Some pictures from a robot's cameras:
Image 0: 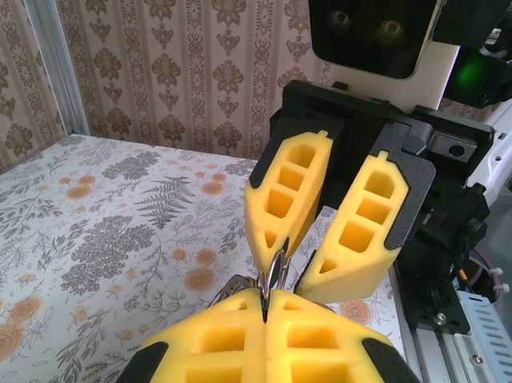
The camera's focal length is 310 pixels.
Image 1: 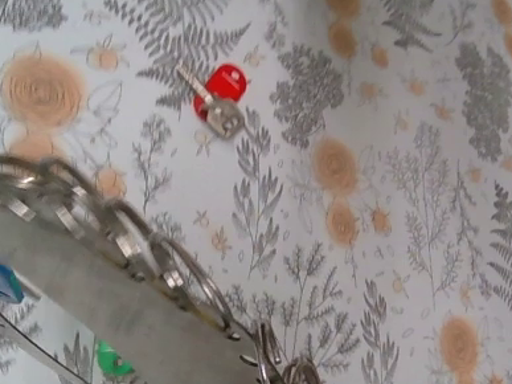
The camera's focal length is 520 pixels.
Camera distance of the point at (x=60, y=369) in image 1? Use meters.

0.242

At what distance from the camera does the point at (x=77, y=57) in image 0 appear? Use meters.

0.706

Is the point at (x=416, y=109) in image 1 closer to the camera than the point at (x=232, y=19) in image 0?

yes

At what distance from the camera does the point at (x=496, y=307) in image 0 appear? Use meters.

0.406

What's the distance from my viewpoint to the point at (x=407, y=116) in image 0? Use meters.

0.146

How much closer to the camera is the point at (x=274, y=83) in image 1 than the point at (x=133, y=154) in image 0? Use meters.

0.324

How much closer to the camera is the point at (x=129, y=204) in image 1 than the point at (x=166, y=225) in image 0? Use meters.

0.218

